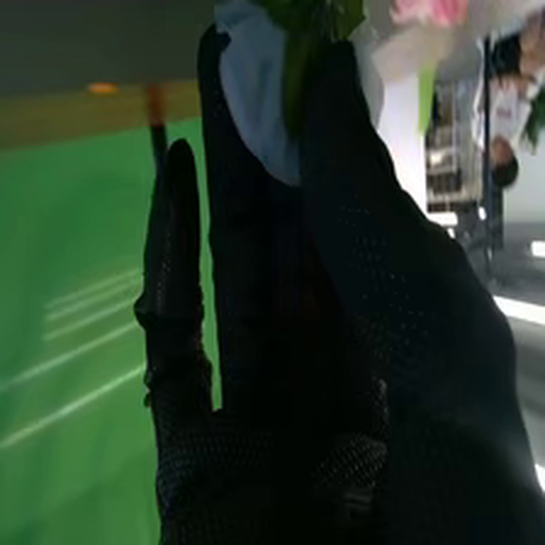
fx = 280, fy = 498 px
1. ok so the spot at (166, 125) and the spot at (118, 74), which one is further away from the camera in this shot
the spot at (166, 125)
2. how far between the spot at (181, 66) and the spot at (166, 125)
17.0 cm
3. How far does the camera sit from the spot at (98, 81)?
21.6 cm
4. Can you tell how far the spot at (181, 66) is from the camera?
23.4 cm
